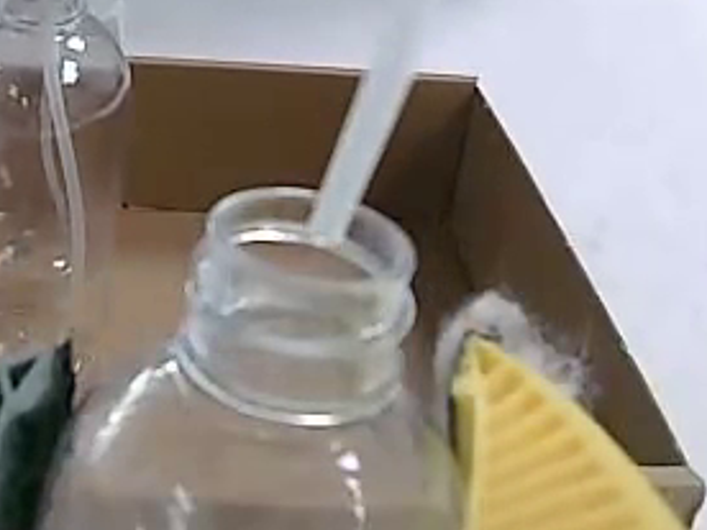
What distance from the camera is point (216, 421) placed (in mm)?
109

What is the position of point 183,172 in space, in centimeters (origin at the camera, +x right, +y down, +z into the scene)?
(-5.4, -2.9, 36.3)

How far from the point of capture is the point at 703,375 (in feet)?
1.15

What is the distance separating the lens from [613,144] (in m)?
0.44

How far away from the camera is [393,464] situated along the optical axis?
0.360 feet

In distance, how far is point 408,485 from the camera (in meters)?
0.11

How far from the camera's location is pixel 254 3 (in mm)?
484

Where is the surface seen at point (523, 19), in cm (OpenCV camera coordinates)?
(7.5, -10.8, 51.4)

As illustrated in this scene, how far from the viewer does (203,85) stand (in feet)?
1.14

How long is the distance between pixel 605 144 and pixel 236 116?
154mm

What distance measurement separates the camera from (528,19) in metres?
0.52

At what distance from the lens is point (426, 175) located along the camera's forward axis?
366 millimetres

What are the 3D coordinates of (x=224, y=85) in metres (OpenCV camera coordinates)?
(-0.039, -0.055, 0.349)
